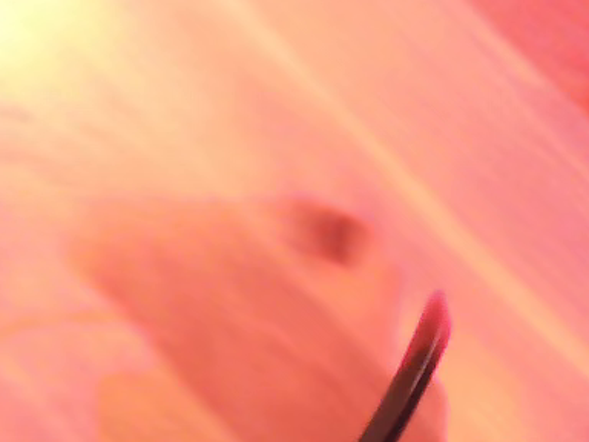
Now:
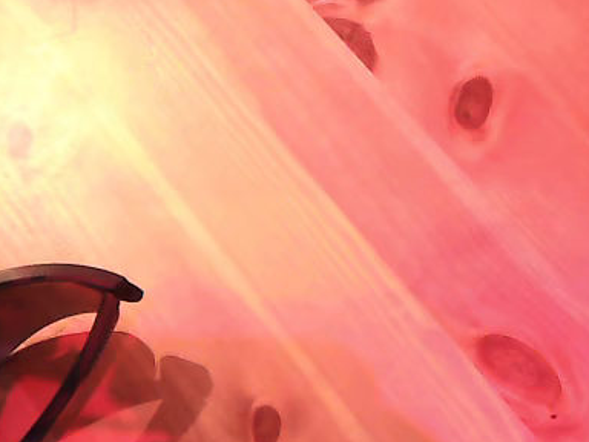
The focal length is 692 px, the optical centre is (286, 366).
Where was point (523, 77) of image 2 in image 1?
out of view
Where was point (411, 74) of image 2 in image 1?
out of view
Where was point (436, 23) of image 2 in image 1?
out of view
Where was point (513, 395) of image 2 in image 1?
out of view
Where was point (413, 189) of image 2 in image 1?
out of view
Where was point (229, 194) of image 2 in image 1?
out of view
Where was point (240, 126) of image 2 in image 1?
out of view
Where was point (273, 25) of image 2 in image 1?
out of view
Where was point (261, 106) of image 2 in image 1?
out of view
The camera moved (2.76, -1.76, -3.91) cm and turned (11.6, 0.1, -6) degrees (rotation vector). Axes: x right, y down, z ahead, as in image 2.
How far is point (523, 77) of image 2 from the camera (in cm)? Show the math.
Match in image 1: out of view, so can't triangulate
Estimated depth: about 28.0 cm
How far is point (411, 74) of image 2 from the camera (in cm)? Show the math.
Match in image 1: out of view, so can't triangulate
Estimated depth: about 28.4 cm
